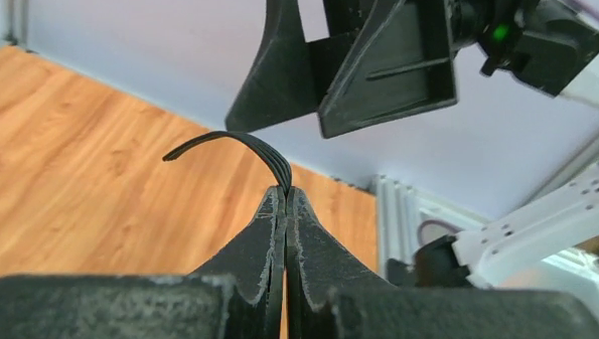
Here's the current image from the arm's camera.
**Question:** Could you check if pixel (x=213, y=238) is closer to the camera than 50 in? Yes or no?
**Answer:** yes

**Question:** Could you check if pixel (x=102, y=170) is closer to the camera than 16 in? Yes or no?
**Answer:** no

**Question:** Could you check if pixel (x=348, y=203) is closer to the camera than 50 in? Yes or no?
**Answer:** yes

